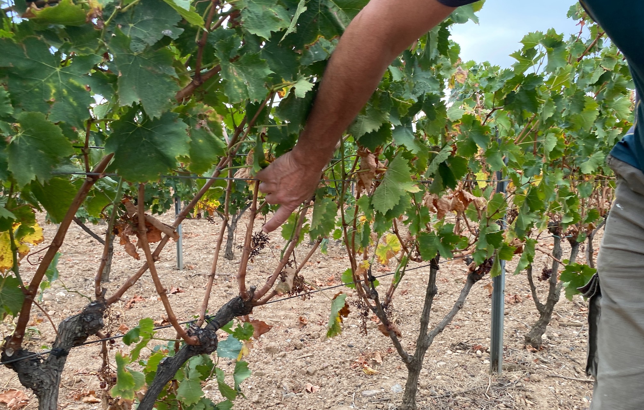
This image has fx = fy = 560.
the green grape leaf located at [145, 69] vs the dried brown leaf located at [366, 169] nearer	the green grape leaf
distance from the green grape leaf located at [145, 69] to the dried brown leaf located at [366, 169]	69.9 centimeters
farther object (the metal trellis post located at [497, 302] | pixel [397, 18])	the metal trellis post located at [497, 302]
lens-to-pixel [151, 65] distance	89.6 centimeters
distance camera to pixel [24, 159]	88.8 centimeters
